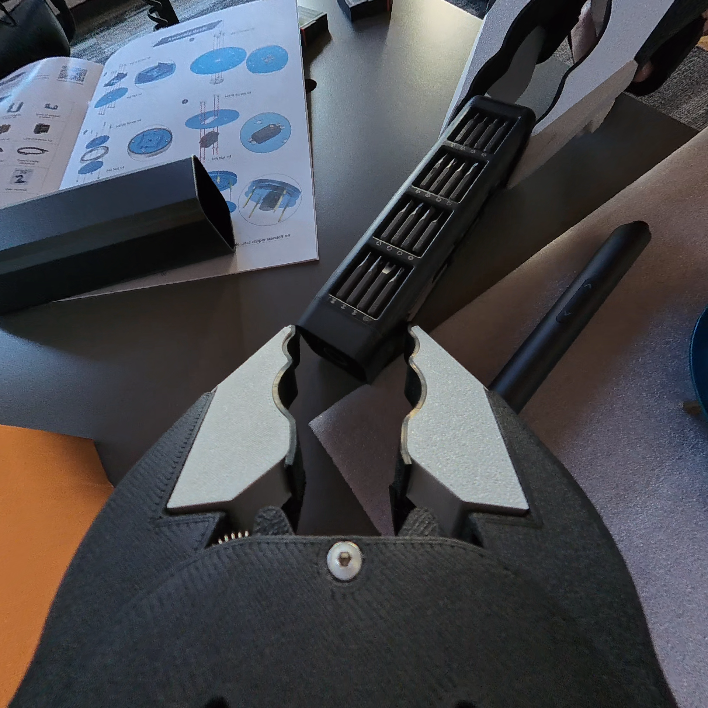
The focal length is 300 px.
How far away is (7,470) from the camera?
11.3 cm

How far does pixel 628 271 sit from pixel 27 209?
33.0cm

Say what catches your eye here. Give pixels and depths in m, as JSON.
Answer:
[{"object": "long black bit holder", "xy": [413, 214], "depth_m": 0.143}, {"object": "orange sheet", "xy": [42, 517], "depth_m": 0.112}, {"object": "printed assembly sheet", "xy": [214, 115], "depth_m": 0.239}, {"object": "dark open-ended sleeve", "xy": [107, 229], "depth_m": 0.160}]

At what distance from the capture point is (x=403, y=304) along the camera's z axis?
5.11 inches

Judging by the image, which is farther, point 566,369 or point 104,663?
point 566,369

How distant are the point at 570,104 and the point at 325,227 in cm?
14.1

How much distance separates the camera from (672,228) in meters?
0.16

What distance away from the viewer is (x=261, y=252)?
0.643 feet

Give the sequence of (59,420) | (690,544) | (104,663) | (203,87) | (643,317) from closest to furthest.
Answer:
(104,663), (690,544), (643,317), (59,420), (203,87)

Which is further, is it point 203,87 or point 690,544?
point 203,87

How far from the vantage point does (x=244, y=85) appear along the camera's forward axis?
246 millimetres

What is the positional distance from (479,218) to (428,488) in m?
0.17

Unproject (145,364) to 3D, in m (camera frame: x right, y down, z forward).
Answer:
(-0.124, 0.006, 0.177)

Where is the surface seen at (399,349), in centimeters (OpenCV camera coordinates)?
(2.4, -0.2, 15.4)

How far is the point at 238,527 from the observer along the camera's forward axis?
2.59 inches

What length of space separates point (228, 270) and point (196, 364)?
0.211 feet

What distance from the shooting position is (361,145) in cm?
22.1

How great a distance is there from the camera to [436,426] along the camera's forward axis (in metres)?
0.08
